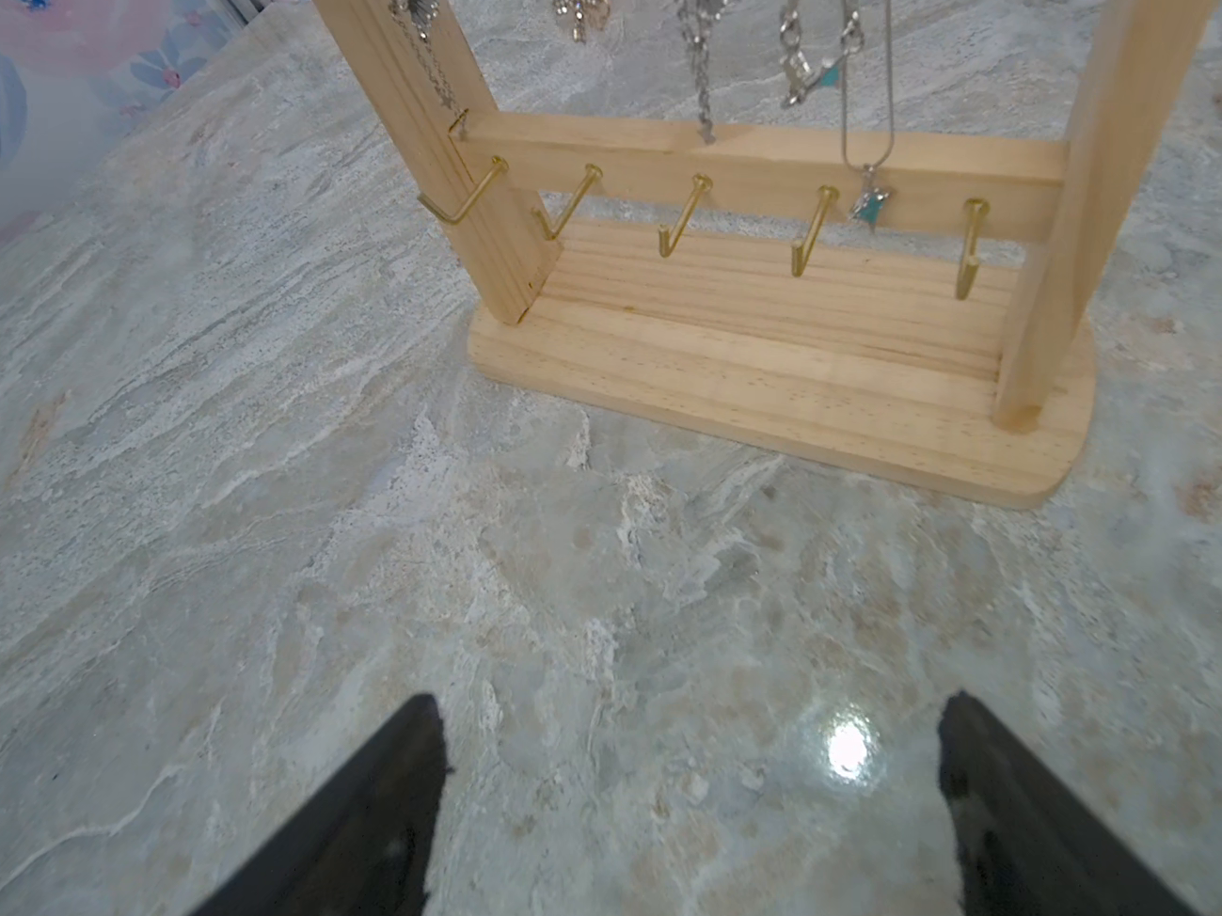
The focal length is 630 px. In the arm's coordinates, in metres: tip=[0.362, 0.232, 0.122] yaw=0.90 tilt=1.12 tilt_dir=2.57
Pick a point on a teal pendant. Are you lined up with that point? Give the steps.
Teal pendant: at (872, 204)
Going straight down, the gripper lands at: (786, 798)
Error right in the picture ≈ 0.044 m
Error up in the picture ≈ 0.128 m
Picture right, in the arm's axes = (cos(yaw), sin(yaw)) = (cos(0.90), sin(0.90)) = (0.622, 0.783)
Picture up, in the arm's axes = (-sin(yaw), cos(yaw)) = (-0.783, 0.622)
Move = error right · picture right + error up · picture up = 0.044 · (0.622, 0.783) + 0.128 · (-0.783, 0.622) = (-0.073, 0.114) m
Goal = tip + move = (0.362, 0.232) + (-0.073, 0.114) = (0.289, 0.346) m
Distance to move = √((-0.073)² + 0.114²) = 0.135 m
Lined up (within 0.02 m)? 0.135 ≥ 0.02, so no
